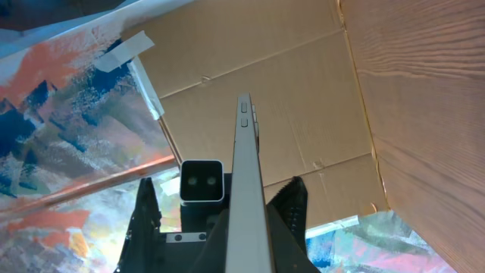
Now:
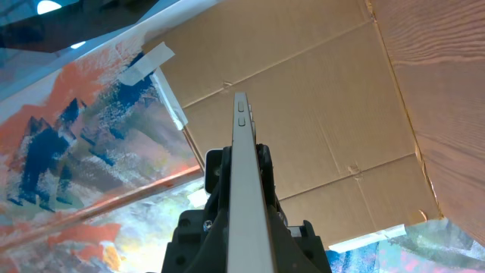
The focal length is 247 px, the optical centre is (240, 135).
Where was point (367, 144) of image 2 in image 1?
[331, 143]
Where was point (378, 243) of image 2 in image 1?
[335, 231]
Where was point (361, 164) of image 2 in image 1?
[325, 160]
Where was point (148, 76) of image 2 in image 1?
[126, 64]
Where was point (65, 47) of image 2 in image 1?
[36, 26]
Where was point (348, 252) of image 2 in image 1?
[308, 240]
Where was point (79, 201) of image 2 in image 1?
[45, 187]
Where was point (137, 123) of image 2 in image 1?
[112, 110]
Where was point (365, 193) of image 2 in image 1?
[327, 187]
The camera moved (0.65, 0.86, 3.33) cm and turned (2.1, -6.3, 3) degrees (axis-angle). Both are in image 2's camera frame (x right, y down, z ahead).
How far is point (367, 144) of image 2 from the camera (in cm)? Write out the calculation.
Match in image 1: (331, 143)
Lens distortion: small
Corrected for the turn = (331, 143) rotated by (-2.1, 6.3, -3) degrees = (364, 147)
Disparity in x = 364 - 367 = -3 px, too small to triangulate
Estimated depth ≈ 69.9 cm
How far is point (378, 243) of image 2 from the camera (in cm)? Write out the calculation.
Match in image 1: (335, 231)
Lens distortion: small
Corrected for the turn = (335, 231) rotated by (-2.1, 6.3, -3) degrees = (375, 241)
Disparity in x = 375 - 378 = -3 px, too small to triangulate
Estimated depth ≈ 75.9 cm
